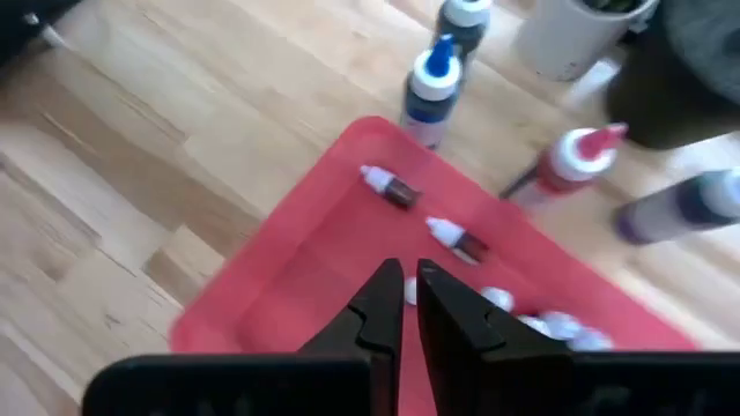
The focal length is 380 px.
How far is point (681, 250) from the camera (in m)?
0.296
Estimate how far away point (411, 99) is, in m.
0.240
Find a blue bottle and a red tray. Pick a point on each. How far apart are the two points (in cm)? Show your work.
Blue bottle: at (433, 80), depth ≈ 21.9 cm
Red tray: at (283, 287), depth ≈ 27.6 cm
Difference across the image ≈ 16.7 cm
Depth difference = 27.6 - 21.9 = 5.7 cm
Total distance = √(difference across the image² + depth difference²) = √(16.7² + 5.7²) = 17.6 cm
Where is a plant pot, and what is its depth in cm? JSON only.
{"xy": [567, 36], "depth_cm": 28.6}
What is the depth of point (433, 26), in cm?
34.3
